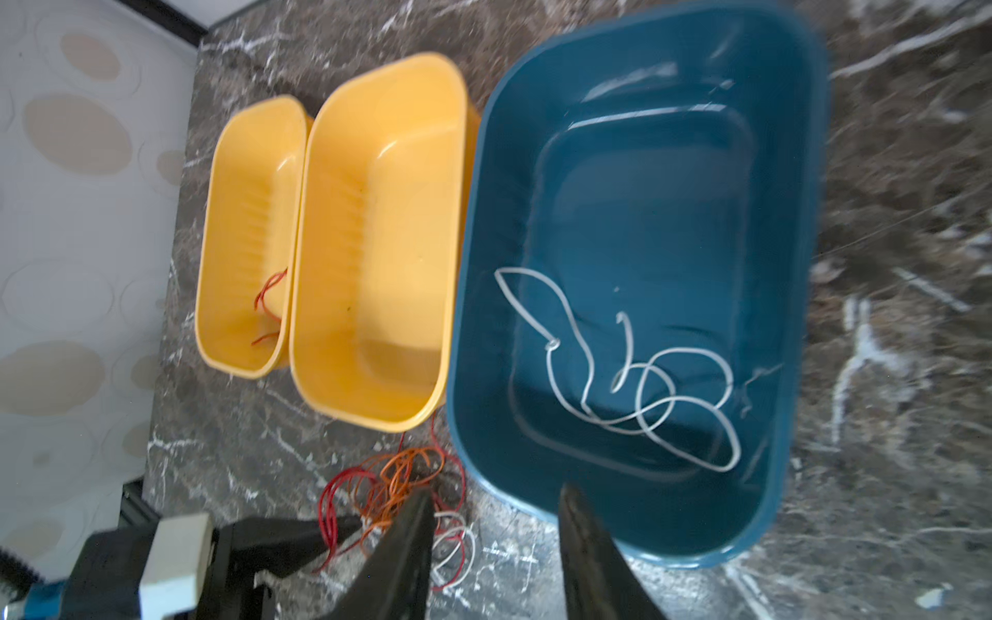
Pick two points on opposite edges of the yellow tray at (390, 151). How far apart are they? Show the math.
Real size ≈ 24.5 cm
Edge pixels: (357, 424), (402, 60)
Size in pixels = √((402 - 357)² + (424 - 60)²) = 367 px
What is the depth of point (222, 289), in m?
0.385
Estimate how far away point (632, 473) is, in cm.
21.2
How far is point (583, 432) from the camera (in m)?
0.230
